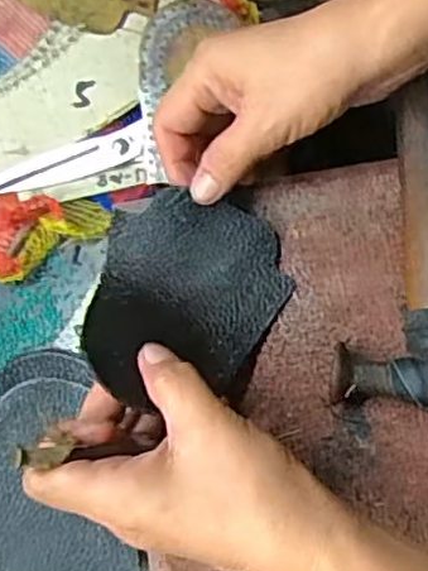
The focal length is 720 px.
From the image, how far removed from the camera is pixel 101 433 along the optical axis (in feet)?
0.991

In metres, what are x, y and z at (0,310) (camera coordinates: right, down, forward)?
(-0.119, 0.014, 0.430)

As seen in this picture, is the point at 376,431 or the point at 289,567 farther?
the point at 376,431

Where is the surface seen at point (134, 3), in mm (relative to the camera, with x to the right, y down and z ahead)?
(-43, -160, 415)

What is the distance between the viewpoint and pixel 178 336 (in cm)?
34.9

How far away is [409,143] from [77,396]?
21.1cm

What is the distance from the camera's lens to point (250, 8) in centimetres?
43.0

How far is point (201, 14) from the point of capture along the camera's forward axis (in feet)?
1.353

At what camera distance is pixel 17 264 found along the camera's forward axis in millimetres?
413

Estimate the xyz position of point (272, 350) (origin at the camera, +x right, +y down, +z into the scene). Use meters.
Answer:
(0.030, 0.032, 0.356)

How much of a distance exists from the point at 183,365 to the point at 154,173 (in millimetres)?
156

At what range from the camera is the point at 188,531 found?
0.896 feet

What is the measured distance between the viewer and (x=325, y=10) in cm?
31.1

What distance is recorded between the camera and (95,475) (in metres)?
0.287

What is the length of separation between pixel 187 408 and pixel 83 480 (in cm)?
4.7

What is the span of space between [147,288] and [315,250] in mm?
86

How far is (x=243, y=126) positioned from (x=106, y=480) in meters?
0.162

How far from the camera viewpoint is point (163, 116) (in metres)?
0.346

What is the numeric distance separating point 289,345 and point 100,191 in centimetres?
14.9
